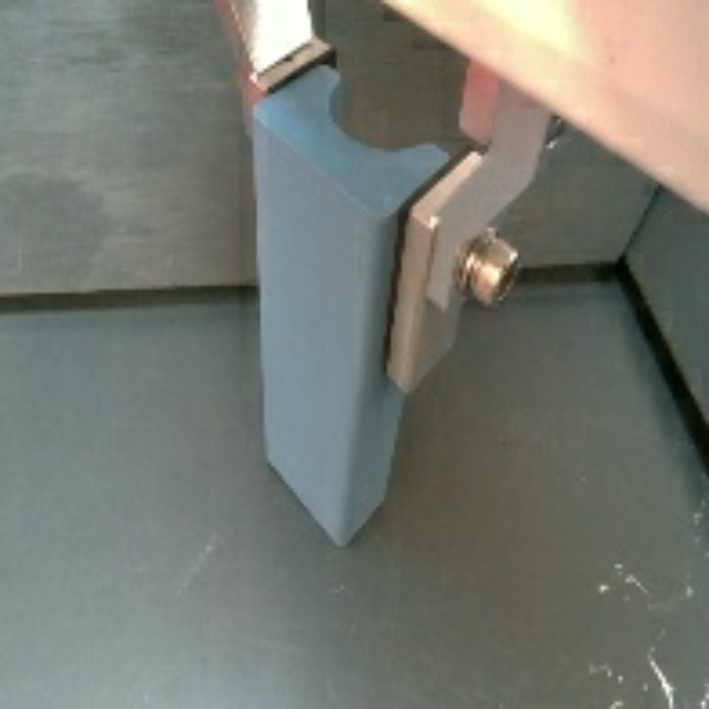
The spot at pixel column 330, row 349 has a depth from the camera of 13.6 centimetres.
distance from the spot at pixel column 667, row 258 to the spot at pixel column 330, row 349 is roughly 17.0 centimetres
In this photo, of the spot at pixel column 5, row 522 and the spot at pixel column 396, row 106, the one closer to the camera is the spot at pixel column 5, row 522.
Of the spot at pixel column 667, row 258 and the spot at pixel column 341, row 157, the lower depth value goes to the spot at pixel column 341, row 157.
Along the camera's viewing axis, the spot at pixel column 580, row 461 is 20.6 centimetres out.
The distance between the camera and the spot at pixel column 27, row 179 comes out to 22.4 centimetres.
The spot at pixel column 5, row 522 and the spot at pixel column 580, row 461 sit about 20.0 centimetres from each other.
